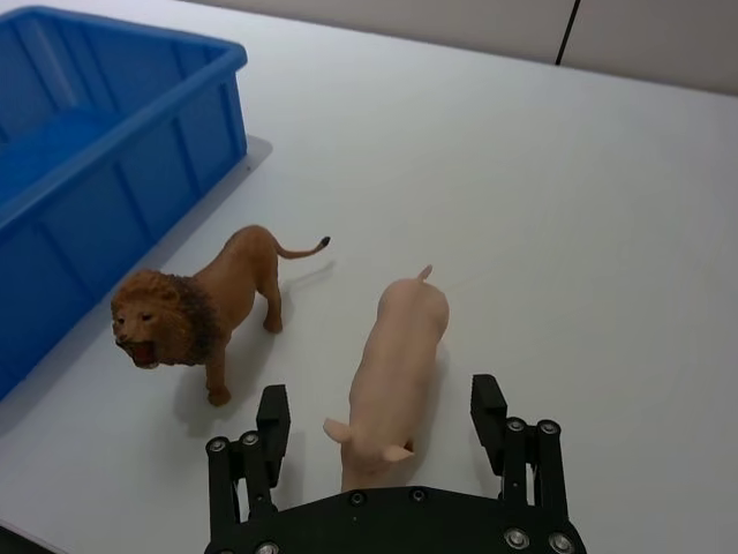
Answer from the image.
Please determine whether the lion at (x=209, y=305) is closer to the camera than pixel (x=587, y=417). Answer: yes
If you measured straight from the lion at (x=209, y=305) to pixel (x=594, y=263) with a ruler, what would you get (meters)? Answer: 0.21 m
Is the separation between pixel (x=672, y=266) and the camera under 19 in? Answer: yes
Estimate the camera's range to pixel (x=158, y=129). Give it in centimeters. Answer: 23 cm
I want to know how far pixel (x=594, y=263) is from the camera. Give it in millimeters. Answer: 265 mm
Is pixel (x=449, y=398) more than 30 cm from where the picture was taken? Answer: no
